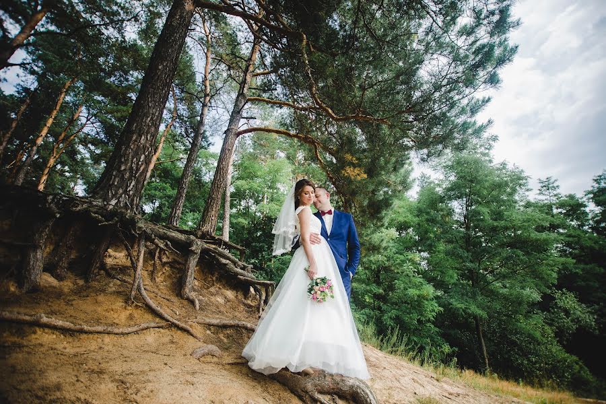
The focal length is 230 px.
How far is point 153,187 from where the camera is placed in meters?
14.9

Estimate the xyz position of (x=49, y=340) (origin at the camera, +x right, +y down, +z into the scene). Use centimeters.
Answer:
(-199, 108, 184)

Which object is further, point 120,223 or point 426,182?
point 426,182

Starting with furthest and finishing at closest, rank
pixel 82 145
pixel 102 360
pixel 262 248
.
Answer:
pixel 82 145, pixel 262 248, pixel 102 360

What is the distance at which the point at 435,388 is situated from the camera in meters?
3.90

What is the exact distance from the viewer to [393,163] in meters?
6.18

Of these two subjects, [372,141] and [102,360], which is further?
[372,141]

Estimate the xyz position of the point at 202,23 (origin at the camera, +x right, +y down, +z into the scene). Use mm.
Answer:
(-3433, -6097, 8000)

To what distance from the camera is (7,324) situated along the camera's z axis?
1748 millimetres

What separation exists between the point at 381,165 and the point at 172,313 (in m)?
5.28

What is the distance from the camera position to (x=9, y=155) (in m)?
8.84

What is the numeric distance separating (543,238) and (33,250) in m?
15.6

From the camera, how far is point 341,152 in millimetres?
5742

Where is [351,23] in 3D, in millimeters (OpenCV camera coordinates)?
(898, -3278, 4316)

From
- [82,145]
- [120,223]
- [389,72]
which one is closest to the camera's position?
[120,223]

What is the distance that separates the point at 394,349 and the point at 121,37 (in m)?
10.2

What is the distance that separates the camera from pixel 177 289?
134 inches

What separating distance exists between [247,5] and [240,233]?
852 centimetres

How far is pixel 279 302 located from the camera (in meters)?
2.36

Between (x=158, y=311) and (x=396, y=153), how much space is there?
5.60 metres

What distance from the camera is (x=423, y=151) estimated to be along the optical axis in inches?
222

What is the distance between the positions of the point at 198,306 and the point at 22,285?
1738 mm

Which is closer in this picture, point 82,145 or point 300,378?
point 300,378
